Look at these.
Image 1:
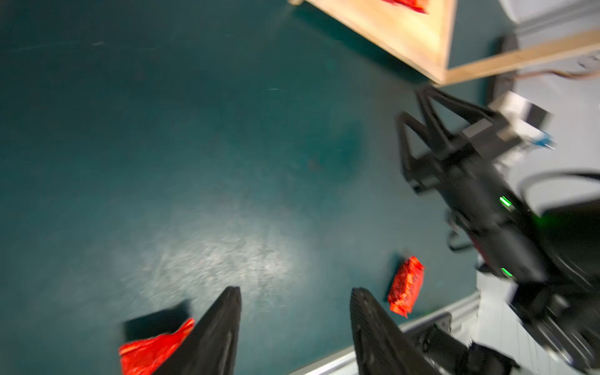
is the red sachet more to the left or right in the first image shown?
right

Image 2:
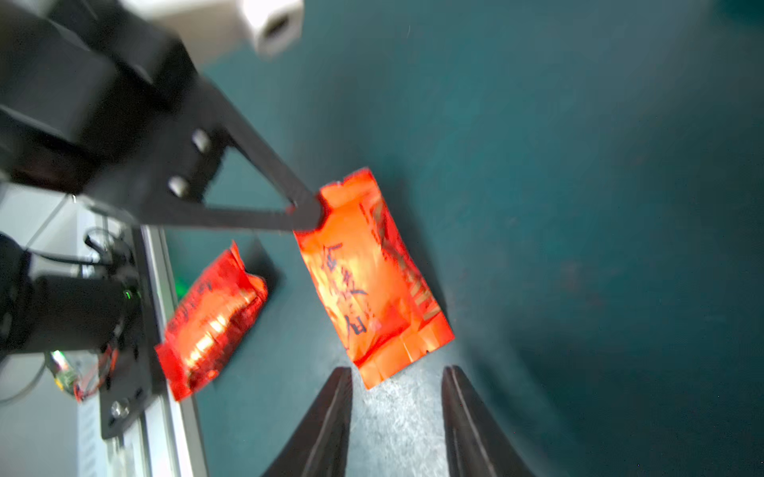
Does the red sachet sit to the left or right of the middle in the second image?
left

